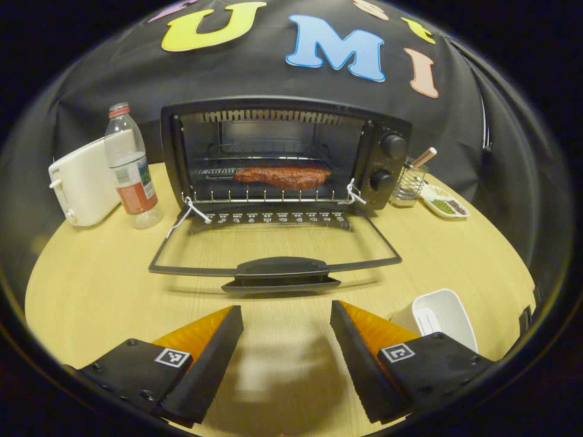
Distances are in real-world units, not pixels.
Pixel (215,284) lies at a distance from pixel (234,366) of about 4 in.
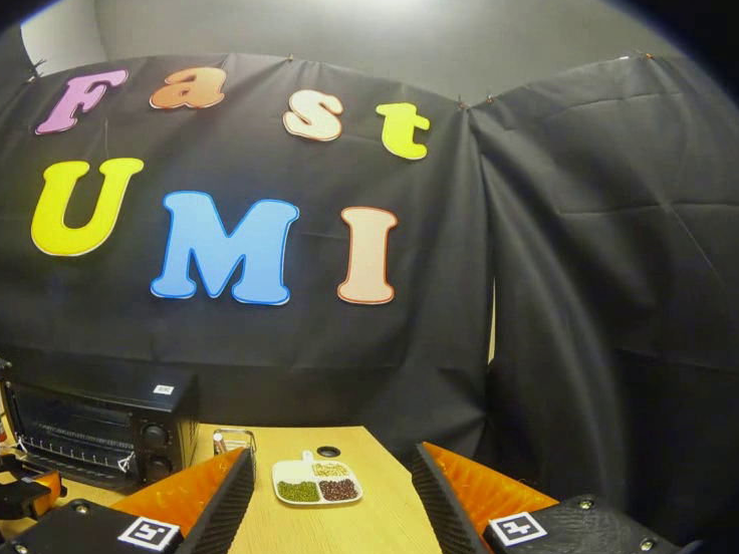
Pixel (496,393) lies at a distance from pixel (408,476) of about 17 in.
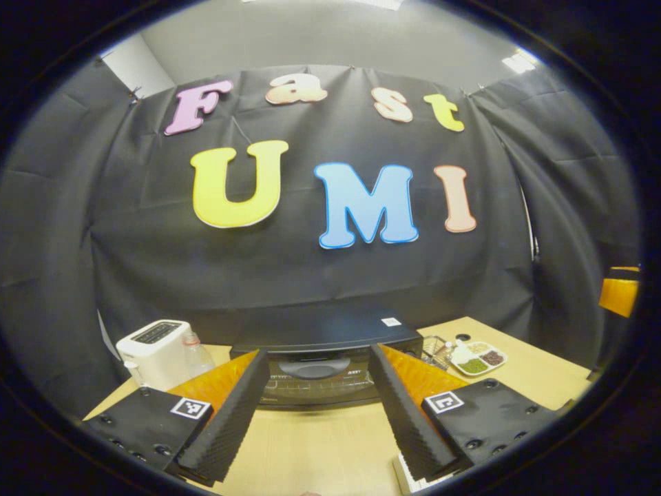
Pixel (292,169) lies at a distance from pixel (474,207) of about 33 in.
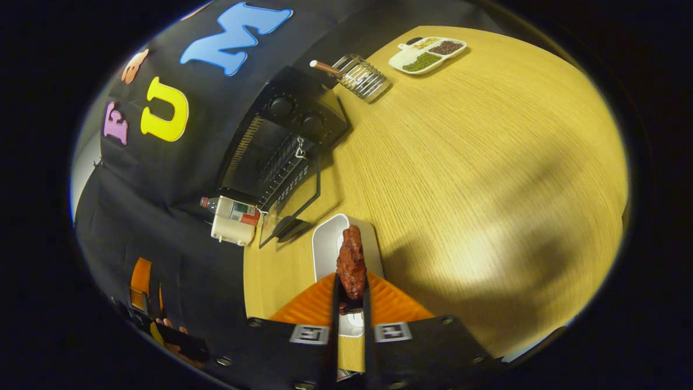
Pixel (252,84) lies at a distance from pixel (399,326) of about 28 in.
